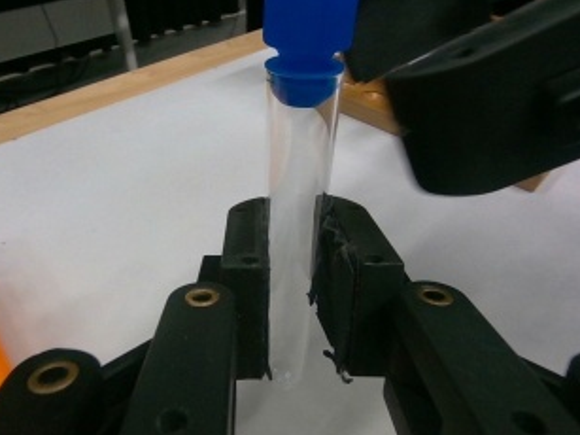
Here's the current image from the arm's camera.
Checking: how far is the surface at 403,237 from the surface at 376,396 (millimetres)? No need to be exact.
99 millimeters
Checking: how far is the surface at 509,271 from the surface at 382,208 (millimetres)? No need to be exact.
76 millimeters
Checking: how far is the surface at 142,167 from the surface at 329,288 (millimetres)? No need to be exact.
230 millimeters
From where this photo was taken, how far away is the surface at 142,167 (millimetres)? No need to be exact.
282 millimeters
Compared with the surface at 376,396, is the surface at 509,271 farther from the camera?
yes
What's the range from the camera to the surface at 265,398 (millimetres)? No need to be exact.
167 millimeters
